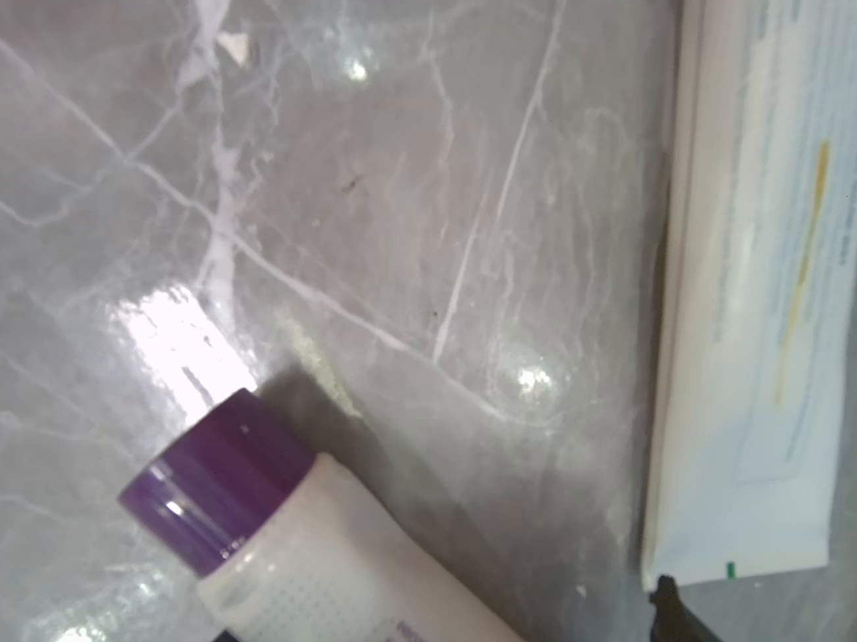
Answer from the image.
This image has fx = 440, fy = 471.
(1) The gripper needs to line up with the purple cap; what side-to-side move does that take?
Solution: left by 4.3cm
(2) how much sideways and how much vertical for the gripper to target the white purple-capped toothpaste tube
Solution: left by 2.6cm, then up by 2.3cm
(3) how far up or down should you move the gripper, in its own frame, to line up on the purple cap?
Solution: up by 3.8cm
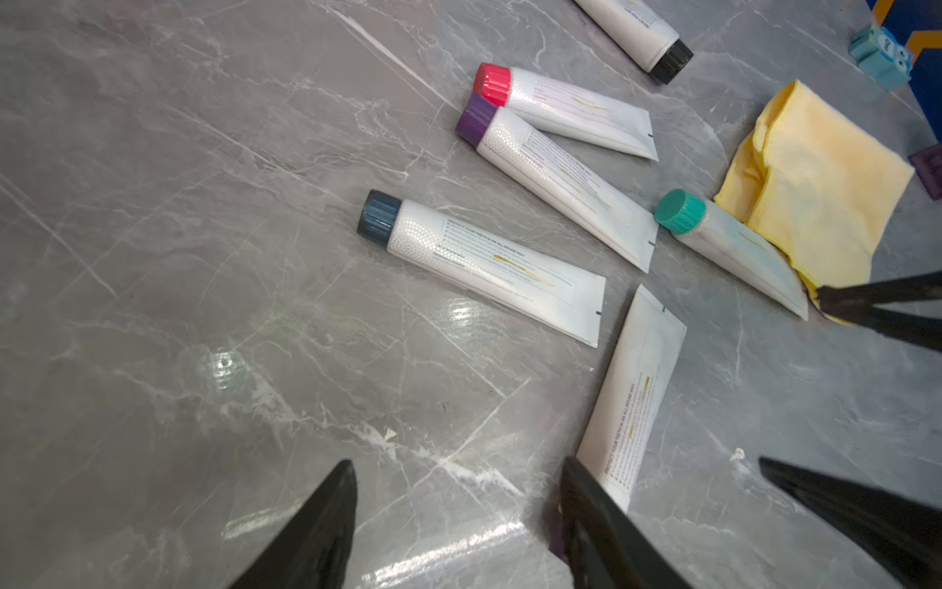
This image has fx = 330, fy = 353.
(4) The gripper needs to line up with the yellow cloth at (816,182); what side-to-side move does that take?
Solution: right by 33.5cm
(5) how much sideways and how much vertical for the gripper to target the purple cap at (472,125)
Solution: right by 0.7cm, then up by 8.0cm
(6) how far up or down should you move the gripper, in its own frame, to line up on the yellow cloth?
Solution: up by 3.2cm
